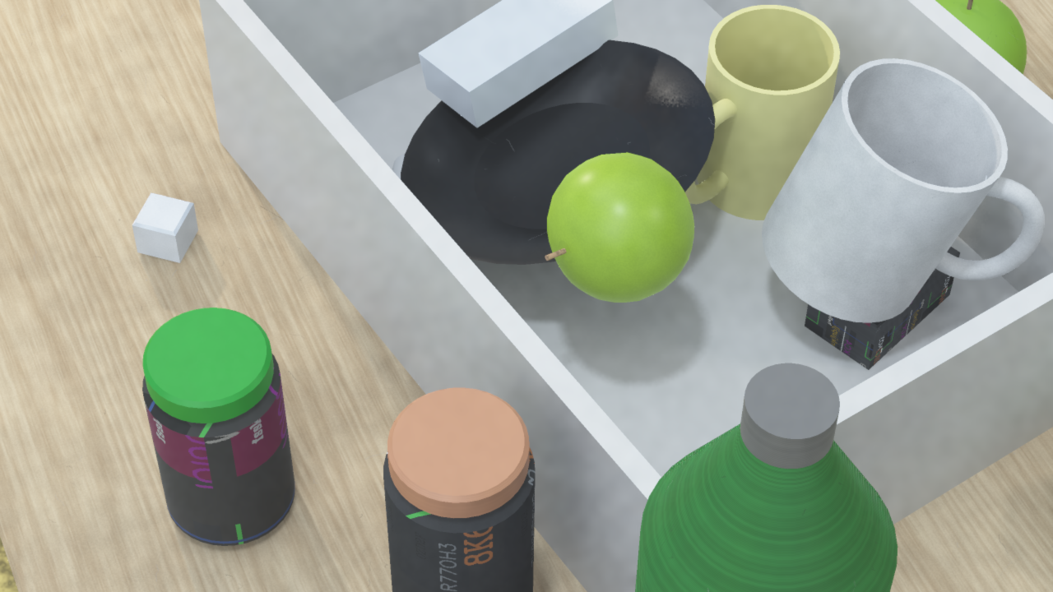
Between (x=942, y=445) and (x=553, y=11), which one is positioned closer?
(x=942, y=445)

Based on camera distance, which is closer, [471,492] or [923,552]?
[471,492]

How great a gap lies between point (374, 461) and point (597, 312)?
0.470 feet

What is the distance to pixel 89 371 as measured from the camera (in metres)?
1.07

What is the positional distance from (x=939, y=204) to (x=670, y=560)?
0.32m

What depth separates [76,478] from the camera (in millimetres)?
1026

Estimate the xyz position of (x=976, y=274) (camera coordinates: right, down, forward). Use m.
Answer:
(0.218, -0.011, 1.034)

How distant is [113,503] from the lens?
101.7cm

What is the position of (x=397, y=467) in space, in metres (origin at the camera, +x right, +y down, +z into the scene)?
(-0.052, 0.069, 0.860)

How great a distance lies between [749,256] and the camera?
1.12 meters

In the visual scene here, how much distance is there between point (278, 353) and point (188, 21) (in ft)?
0.84

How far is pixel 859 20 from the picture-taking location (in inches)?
43.95

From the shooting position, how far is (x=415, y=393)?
1.06 m

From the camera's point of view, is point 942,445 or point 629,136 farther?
point 629,136

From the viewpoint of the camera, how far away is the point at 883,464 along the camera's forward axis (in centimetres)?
95.8

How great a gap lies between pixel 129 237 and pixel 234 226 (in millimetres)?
56

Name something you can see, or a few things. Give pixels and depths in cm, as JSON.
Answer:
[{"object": "block", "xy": [165, 228], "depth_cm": 109.8}]

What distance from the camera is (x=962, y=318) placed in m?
1.09
